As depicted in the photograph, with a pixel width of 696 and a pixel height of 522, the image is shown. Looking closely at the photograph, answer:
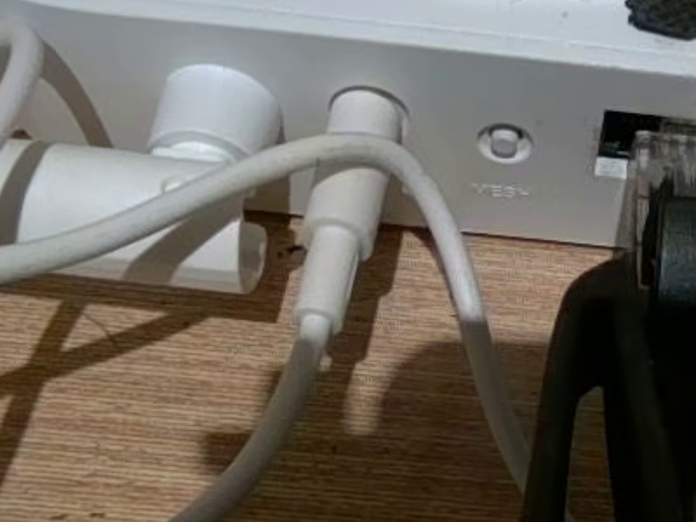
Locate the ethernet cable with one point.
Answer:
(682, 234)

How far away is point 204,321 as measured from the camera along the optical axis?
0.146 metres

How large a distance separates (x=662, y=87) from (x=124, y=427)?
0.241 ft

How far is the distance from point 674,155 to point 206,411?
0.205 ft

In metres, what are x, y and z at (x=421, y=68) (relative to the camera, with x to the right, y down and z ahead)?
(0.008, -0.021, 0.127)

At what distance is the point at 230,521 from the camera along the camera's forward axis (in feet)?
0.425

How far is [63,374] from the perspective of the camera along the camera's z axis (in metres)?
0.143

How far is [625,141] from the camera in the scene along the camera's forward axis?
13.3 cm

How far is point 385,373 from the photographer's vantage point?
139 mm

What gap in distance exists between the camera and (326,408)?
0.451 ft

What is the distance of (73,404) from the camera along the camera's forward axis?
0.140 meters

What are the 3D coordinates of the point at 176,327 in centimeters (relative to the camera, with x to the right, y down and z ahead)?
(-2.1, 0.8, 14.6)

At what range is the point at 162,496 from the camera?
5.22 inches

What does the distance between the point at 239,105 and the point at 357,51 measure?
0.015 metres
